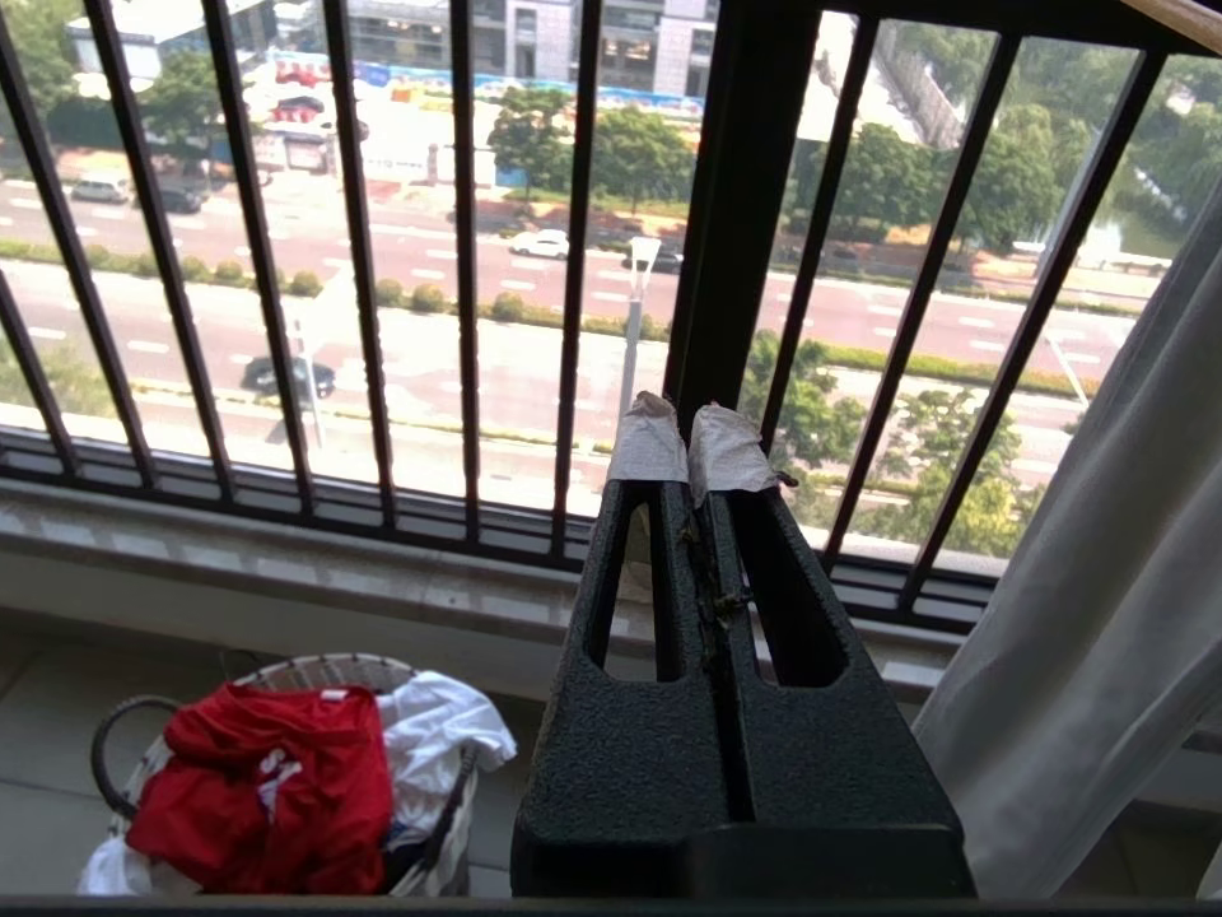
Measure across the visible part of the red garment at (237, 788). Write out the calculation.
Actual size ≈ 26.6 cm
Edge pixels: (144, 787), (389, 792)
Size in pixels = √((389 - 144)² + (792 - 787)²) = 245 px
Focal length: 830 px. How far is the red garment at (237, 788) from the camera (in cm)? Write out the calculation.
Depth = focal length · actual size / size in pixels = 830 · 26.6 / 245 = 90.1 cm
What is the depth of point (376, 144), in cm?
90.6
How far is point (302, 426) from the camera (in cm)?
117.5
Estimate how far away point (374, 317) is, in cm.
104.1
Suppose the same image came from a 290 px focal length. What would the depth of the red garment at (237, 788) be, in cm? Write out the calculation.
Depth = focal length · actual size / size in pixels = 290 · 26.6 / 245 = 31.5 cm
